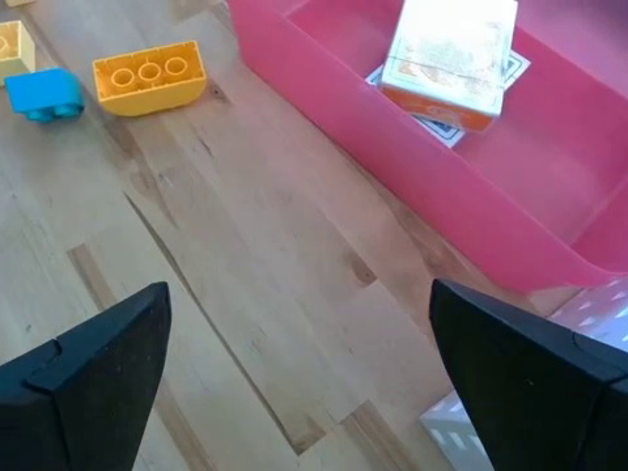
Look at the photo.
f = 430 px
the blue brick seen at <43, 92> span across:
37 mm
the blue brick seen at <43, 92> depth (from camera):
237 mm
